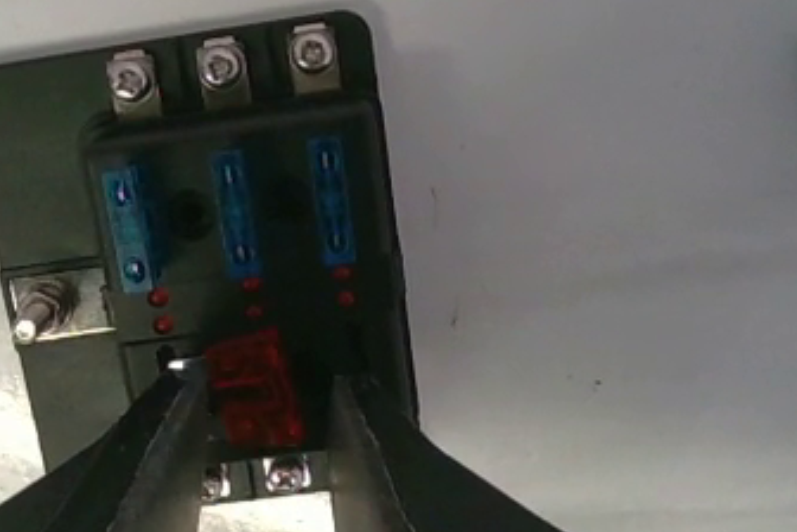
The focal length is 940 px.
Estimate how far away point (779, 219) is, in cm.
16.3
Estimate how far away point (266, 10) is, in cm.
15.8
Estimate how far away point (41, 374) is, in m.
0.170
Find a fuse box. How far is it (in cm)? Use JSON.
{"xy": [228, 179], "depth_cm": 14.0}
